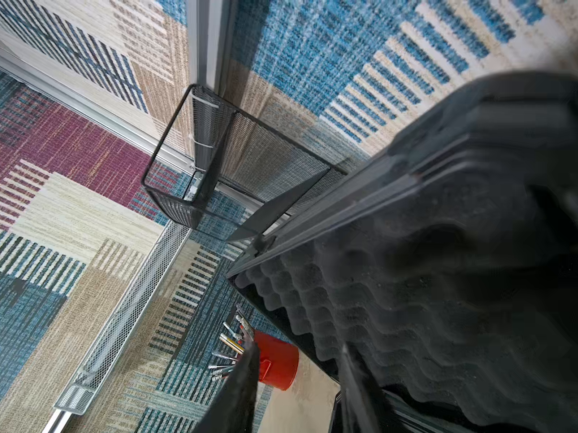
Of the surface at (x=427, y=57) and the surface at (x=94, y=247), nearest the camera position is the surface at (x=427, y=57).
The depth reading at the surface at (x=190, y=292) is 64.8 centimetres.
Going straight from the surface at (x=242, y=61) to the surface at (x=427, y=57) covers 19.5 centimetres.
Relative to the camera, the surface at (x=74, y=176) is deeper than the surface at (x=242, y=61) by 31.0 centimetres.
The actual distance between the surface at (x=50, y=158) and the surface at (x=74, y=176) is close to 5.7 centimetres.
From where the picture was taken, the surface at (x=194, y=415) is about 61.6 centimetres away.
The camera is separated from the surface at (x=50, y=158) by 58.1 centimetres.
